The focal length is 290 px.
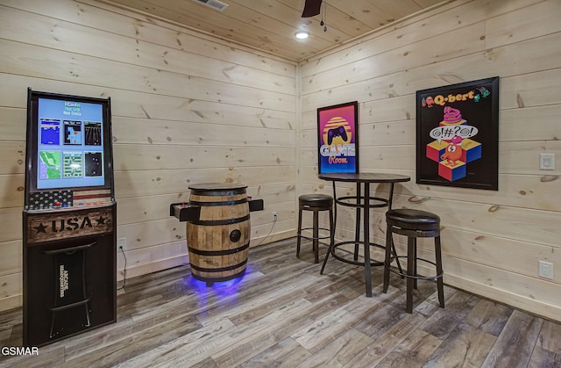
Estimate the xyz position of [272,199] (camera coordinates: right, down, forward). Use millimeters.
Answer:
(-107, 203, 3697)

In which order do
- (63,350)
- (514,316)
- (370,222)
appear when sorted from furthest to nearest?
(370,222)
(514,316)
(63,350)

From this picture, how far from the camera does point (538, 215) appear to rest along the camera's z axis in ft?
6.70

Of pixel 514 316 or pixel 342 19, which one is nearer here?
pixel 514 316

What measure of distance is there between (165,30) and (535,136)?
3213 millimetres

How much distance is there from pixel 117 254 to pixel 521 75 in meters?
3.56

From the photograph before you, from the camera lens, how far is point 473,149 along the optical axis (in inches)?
90.9

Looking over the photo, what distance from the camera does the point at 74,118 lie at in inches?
75.2

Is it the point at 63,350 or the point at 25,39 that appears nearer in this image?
the point at 63,350

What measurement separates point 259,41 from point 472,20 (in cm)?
202

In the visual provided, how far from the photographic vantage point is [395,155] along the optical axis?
2.87m

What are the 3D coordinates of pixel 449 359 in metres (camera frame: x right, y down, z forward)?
(0.95, 0.98, 1.61)

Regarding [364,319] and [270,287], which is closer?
[364,319]

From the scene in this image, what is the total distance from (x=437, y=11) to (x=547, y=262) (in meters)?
2.15

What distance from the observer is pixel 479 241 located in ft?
7.66

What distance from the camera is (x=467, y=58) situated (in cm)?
233

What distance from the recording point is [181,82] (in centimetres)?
290

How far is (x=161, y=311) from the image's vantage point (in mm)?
2131

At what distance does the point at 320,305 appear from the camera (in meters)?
2.20

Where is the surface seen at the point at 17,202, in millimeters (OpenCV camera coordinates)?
(-1986, 139, 2168)

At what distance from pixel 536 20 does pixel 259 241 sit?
3203 mm

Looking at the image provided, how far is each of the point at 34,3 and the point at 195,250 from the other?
2242mm

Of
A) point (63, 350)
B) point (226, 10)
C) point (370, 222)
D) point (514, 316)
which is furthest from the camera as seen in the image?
point (370, 222)
